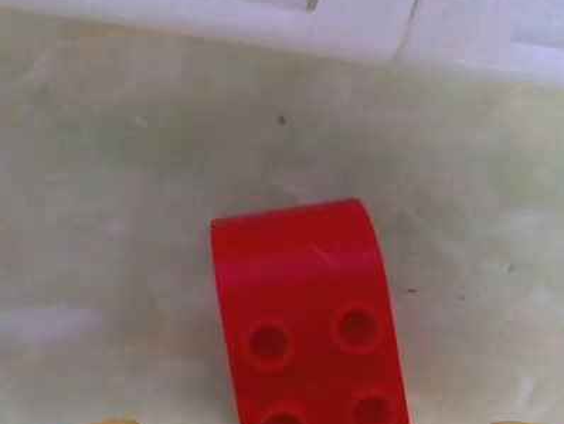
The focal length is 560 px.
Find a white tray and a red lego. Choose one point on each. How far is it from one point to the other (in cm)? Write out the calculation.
White tray: at (349, 0), depth ≈ 8.5 cm
Red lego: at (309, 355), depth ≈ 10.3 cm
Offset in the image plane ≈ 5.8 cm
Depth offset = 10.3 - 8.5 = 1.8 cm
Total distance = √(offset in the image plane² + depth offset²) = √(5.8² + 1.8²) = 6.1 cm
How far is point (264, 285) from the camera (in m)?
0.104
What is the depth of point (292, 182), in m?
0.121
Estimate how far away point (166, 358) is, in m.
0.120
